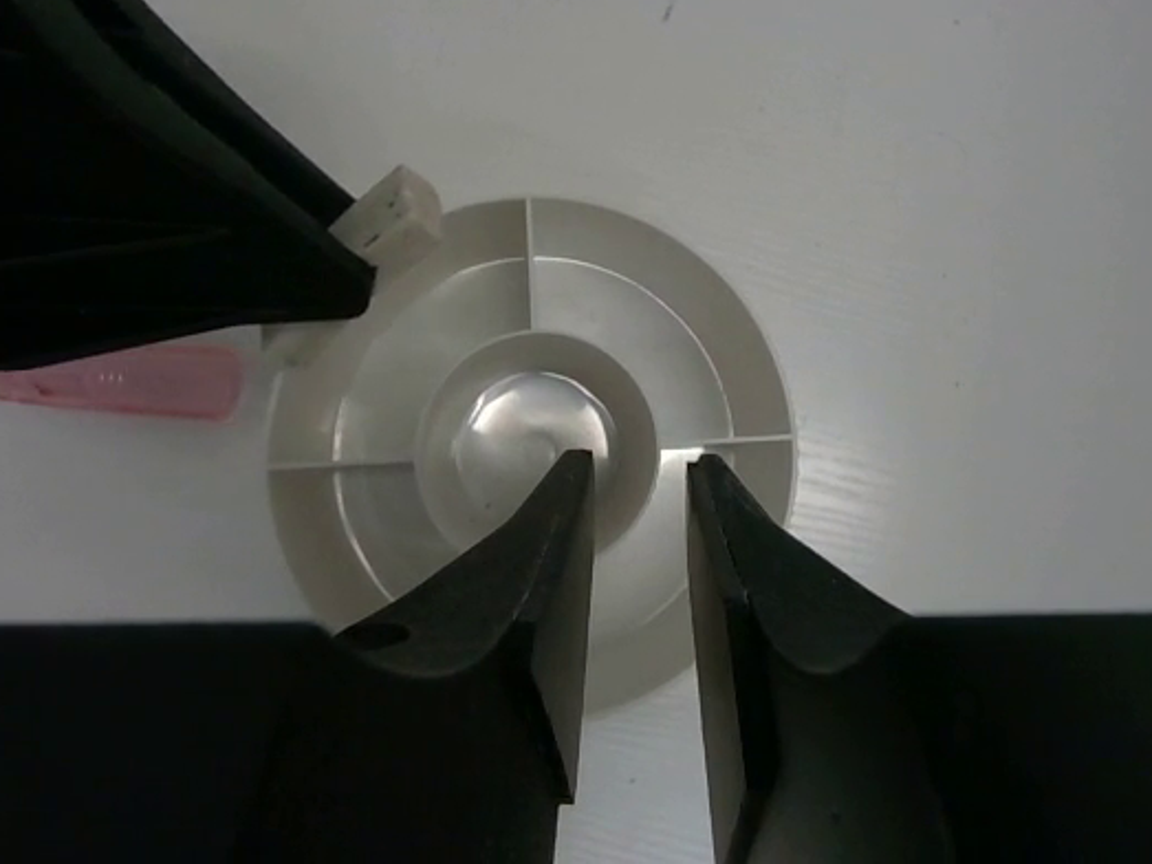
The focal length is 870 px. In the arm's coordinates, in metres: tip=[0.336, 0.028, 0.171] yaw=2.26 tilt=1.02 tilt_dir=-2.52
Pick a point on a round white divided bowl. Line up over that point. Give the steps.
Round white divided bowl: pixel (622, 366)
Spot straight below the gripper: (609, 475)
Offset right in the image ≈ 0.004 m
Offset up in the image ≈ 0.028 m
Image right, in the arm's axes = (cos(yaw), sin(yaw)) = (cos(2.26), sin(2.26)) = (-0.636, 0.772)
Image up, in the arm's axes = (-sin(yaw), cos(yaw)) = (-0.772, -0.636)
Move = offset right × image right + offset up × image up = 0.004 × (-0.636, 0.772) + 0.028 × (-0.772, -0.636) = (-0.024, -0.015) m
Goal = tip + move = (0.336, 0.028) + (-0.024, -0.015) = (0.312, 0.013) m
Length of the move = √((-0.024)² + (-0.015)²) = 0.028 m
Lined up already (within 0.02 m)? 0.028 ≥ 0.02, so no
